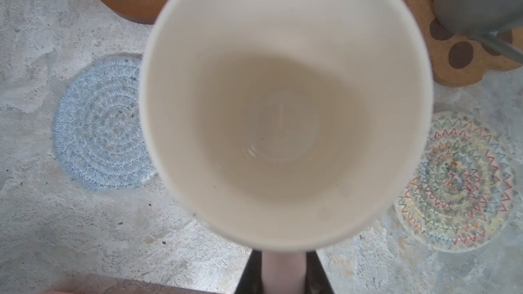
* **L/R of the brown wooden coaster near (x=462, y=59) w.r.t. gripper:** right
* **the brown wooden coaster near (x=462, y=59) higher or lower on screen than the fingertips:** higher
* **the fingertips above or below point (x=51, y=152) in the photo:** below
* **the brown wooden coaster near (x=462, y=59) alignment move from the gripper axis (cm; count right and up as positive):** [16.1, 4.8]
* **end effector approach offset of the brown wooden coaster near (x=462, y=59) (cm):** 13.6
